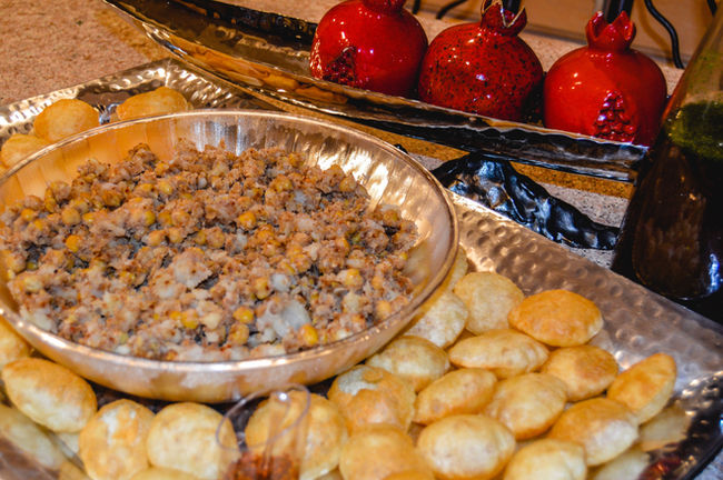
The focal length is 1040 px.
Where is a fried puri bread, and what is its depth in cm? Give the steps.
Location: (499, 352)
Endpoints: (448, 352), (547, 353)
Span in the image = √((547 − 448)² + (353 − 352)²) = 99 px
Physical span ≈ 5.0 cm
Distance = focal length × physical span ÷ span in the image = 1040 × 5.0 ÷ 99 = 52.5 cm
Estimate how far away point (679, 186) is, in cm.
56.3
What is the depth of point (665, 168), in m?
0.569
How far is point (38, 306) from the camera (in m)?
0.508
